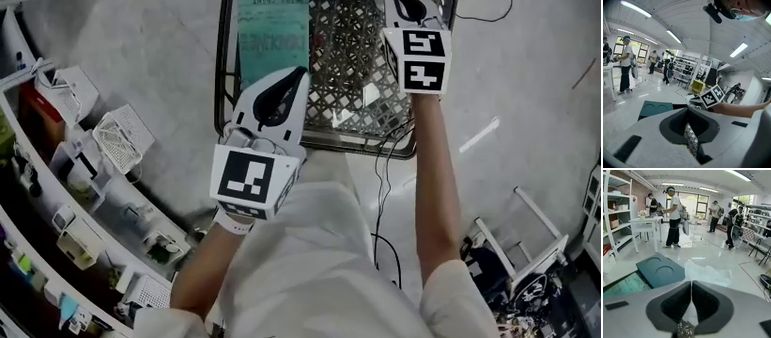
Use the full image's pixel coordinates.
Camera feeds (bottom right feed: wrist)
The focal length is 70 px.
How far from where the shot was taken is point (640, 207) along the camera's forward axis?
3.097 m

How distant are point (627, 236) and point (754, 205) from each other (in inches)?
204.48

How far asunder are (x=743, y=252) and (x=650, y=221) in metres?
2.822

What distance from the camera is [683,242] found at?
2336 mm

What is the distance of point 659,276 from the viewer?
0.938ft

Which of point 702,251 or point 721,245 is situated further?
point 721,245

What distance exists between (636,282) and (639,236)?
2878 mm

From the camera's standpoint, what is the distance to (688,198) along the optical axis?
4.317 metres

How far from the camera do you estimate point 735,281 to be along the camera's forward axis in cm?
110.3

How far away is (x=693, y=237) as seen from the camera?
2815 millimetres

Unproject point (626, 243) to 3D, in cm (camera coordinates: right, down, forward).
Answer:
(-199.7, -28.0, 196.9)

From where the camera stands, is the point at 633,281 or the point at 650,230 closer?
the point at 633,281

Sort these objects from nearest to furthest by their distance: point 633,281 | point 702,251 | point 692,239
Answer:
point 633,281, point 702,251, point 692,239

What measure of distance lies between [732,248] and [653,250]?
2391 mm

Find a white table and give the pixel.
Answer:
[647,222]

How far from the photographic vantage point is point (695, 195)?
4.196m

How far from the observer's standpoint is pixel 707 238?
9.233ft

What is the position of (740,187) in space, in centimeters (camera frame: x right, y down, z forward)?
(280.6, -346.4, 219.6)

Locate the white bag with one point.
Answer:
[707,272]
